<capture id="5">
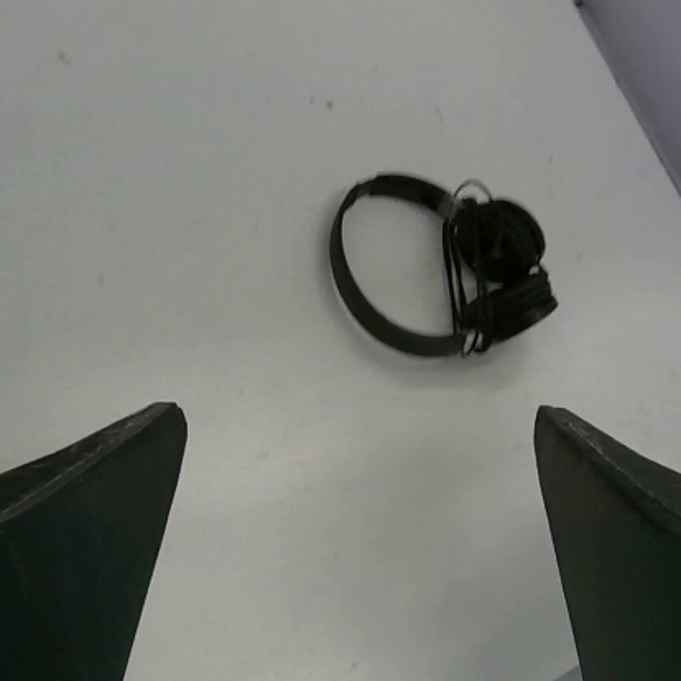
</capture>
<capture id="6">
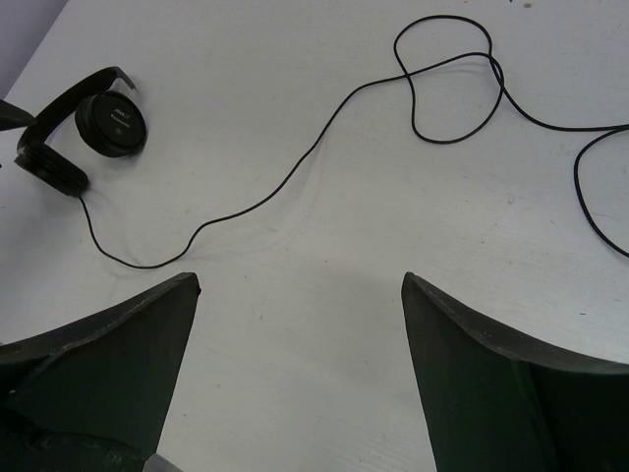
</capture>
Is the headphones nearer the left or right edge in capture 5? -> right
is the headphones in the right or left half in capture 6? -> left
